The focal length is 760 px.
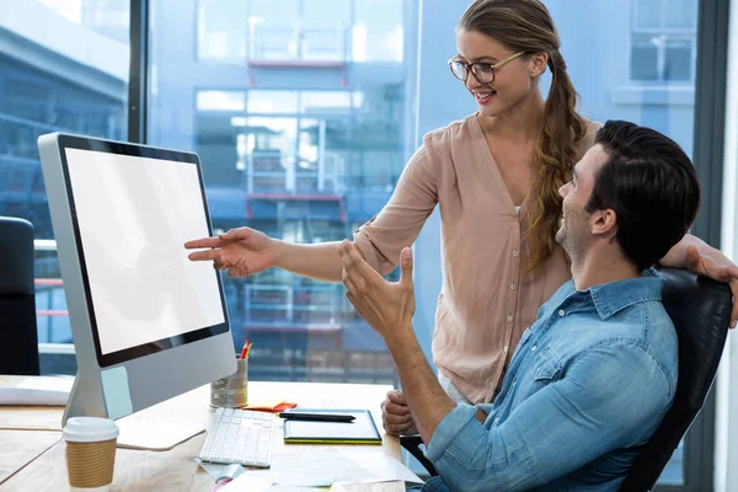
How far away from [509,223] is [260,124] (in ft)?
5.63

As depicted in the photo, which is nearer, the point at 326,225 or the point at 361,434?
the point at 361,434

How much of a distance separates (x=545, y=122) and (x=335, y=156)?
152 cm

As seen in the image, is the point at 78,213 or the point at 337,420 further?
the point at 337,420

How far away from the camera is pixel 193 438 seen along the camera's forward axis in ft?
4.87

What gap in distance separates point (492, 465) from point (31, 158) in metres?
2.82

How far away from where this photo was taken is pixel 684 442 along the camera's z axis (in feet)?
10.6

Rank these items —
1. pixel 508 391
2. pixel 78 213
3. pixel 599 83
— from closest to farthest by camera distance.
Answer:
pixel 78 213, pixel 508 391, pixel 599 83

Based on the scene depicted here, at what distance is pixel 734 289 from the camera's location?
4.17ft

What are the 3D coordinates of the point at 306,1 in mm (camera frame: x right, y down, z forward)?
(-265, -1041, 3232)

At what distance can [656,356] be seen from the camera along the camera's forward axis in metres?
1.20

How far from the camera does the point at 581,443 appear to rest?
3.79 feet

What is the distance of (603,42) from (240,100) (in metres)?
1.56

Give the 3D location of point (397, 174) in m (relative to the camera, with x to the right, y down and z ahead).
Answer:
(0.13, -0.31, 3.28)

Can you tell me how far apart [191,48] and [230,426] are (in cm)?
217

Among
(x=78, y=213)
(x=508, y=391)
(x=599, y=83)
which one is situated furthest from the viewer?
(x=599, y=83)

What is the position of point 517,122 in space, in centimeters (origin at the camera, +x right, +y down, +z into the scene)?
(38, -31, 193)

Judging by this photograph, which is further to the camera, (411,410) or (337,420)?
(337,420)

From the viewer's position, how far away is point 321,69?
10.7ft

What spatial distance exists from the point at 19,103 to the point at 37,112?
0.27ft

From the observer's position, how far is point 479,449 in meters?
1.19

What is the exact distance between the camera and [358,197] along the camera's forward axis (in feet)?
10.8

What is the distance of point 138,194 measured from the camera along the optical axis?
4.63ft
